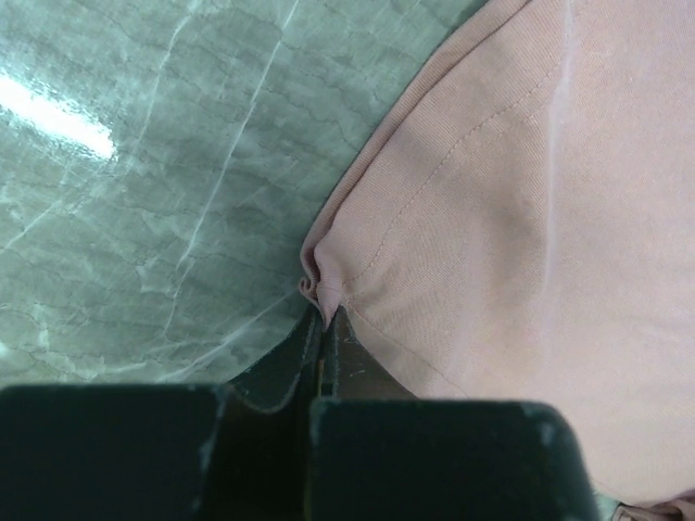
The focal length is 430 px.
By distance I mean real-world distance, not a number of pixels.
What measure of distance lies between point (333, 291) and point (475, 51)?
87mm

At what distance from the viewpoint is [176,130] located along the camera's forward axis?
112mm

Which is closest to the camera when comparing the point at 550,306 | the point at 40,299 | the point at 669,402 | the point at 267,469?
the point at 267,469

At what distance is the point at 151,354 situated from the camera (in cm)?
14.0

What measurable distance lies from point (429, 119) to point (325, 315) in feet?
0.225

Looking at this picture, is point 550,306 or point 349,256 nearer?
point 349,256

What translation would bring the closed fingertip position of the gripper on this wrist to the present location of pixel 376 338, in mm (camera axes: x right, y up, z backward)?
(18, -11, -15)

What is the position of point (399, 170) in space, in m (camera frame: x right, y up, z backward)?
(0.017, 0.030, -0.136)

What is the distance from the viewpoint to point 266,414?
42mm

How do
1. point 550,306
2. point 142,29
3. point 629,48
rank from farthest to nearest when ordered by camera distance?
point 550,306 → point 629,48 → point 142,29

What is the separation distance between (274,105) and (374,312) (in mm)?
80

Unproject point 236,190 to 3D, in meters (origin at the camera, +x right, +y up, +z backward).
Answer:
(-0.032, 0.021, -0.124)

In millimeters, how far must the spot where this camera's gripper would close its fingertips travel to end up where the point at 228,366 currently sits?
41

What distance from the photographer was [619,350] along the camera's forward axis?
8.61 inches

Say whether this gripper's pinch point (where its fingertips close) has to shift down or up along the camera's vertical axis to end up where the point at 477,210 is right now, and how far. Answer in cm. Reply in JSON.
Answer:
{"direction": "up", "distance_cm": 3.7}

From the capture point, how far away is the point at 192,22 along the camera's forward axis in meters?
0.102

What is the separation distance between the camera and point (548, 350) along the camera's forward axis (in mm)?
200

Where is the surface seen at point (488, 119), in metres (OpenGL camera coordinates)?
(0.045, 0.046, -0.135)

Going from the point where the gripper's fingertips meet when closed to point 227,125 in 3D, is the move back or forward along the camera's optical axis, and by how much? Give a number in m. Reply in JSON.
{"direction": "back", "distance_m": 0.034}

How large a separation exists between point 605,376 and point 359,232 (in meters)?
0.173

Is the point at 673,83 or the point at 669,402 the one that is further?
the point at 669,402

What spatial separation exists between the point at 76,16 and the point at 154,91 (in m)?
0.021

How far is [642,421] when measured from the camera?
26.1 centimetres

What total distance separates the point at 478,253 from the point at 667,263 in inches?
4.24

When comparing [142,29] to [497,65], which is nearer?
[142,29]

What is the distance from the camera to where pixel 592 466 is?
26.8cm

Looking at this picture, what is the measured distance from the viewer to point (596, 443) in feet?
0.840
